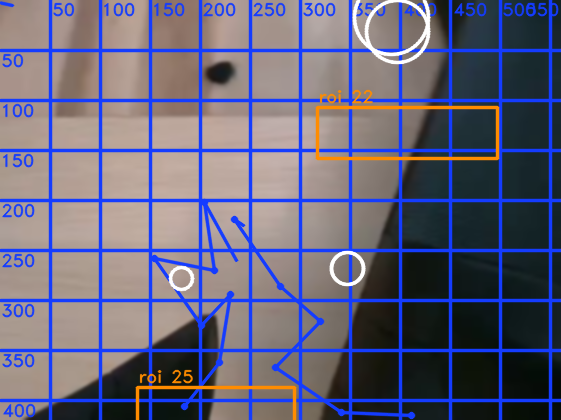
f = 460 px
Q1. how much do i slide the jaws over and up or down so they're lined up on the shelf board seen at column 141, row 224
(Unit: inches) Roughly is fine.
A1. You'd go 3 in left and 0 in up.

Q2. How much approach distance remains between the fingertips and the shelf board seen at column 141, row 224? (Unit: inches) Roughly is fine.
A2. 3 in in the pointing direction.

